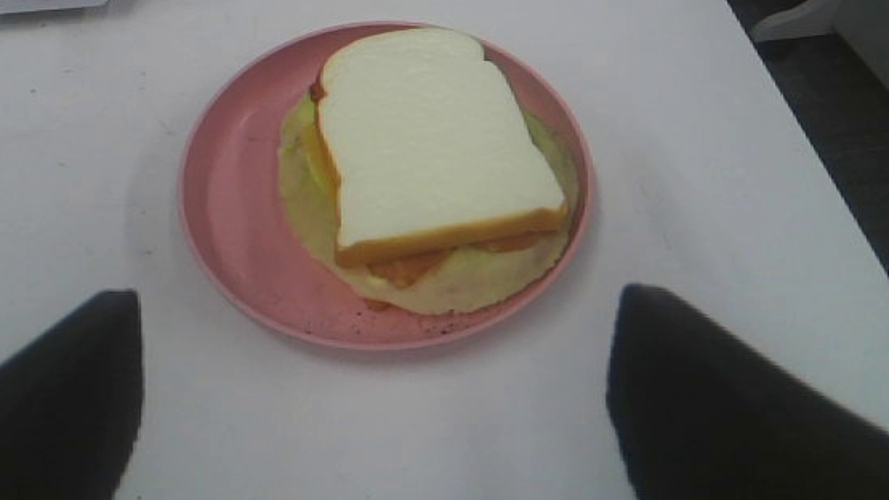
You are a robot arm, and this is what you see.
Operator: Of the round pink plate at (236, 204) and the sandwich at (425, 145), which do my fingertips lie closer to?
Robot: The sandwich.
